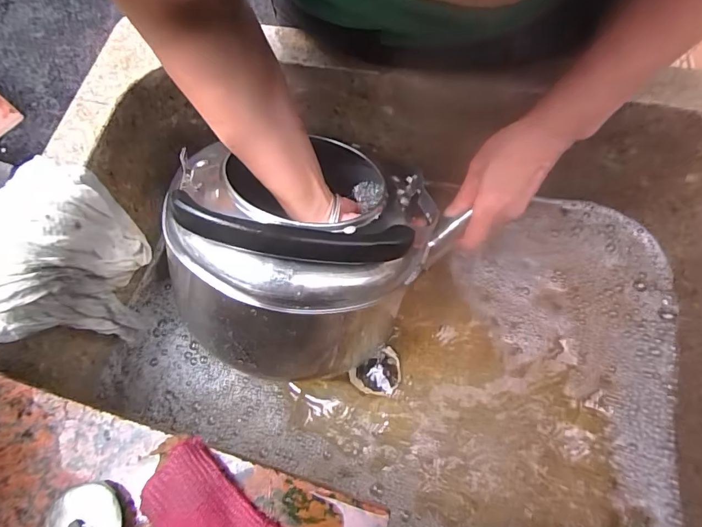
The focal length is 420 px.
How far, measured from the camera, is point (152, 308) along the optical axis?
450 mm

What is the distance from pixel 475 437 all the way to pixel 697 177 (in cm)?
29.9

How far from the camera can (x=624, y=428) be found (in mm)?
399

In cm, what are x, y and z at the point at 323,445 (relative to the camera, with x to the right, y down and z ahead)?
(-2.8, 17.7, 39.9)

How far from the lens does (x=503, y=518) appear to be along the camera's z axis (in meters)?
0.370

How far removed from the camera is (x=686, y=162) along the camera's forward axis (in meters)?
0.391

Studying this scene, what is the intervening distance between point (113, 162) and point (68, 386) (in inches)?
8.45

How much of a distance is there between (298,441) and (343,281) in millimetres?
185

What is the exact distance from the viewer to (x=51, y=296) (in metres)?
0.320

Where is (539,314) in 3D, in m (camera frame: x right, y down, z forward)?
(0.192, 0.053, 0.448)

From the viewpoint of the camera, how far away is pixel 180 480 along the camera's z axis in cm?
22.8

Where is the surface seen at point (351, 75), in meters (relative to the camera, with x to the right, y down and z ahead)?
(-0.001, -0.168, 0.391)

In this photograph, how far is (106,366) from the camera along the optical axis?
0.427m

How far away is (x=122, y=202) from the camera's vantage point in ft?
1.345

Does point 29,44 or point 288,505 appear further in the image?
point 29,44

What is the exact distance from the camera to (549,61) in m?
0.357

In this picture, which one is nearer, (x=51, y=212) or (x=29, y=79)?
(x=51, y=212)

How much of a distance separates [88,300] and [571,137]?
436 millimetres

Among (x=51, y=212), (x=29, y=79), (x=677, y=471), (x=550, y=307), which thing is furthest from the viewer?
(x=29, y=79)

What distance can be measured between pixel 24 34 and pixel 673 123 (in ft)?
6.127

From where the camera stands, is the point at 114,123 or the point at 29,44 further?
the point at 29,44

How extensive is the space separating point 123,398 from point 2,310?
166 mm

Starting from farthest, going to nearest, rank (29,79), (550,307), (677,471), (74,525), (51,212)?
1. (29,79)
2. (550,307)
3. (677,471)
4. (51,212)
5. (74,525)
